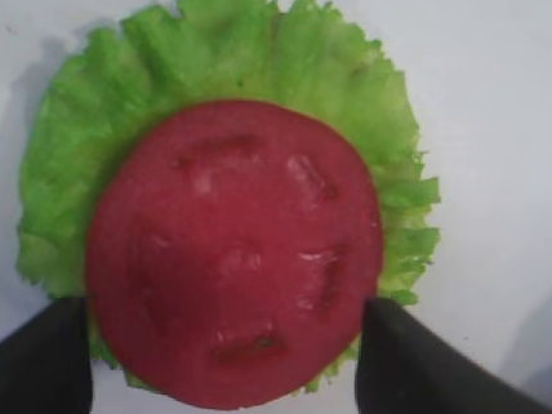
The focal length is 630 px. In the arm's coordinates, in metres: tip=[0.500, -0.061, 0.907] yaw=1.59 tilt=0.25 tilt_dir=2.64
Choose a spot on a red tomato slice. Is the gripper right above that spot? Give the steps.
Red tomato slice: pixel (232, 256)
Going straight down, the gripper lands at: (208, 293)
Gap right in the image ~ 0.006 m
Gap up in the image ~ 0.009 m
Image right, in the arm's axes = (cos(yaw), sin(yaw)) = (cos(1.59), sin(1.59)) = (-0.019, 1.000)
Image up, in the arm's axes = (-sin(yaw), cos(yaw)) = (-1.000, -0.019)
Move = gap right * image right + gap up * image up = 0.006 * (-0.019, 1.000) + 0.009 * (-1.000, -0.019) = (-0.009, 0.006) m
Goal = tip + move = (0.500, -0.061) + (-0.009, 0.006) = (0.491, -0.055) m
Distance to move = sqrt((-0.009)**2 + 0.006**2) = 0.011 m
Lined up (within 0.02 m)? 0.011 < 0.02, so yes
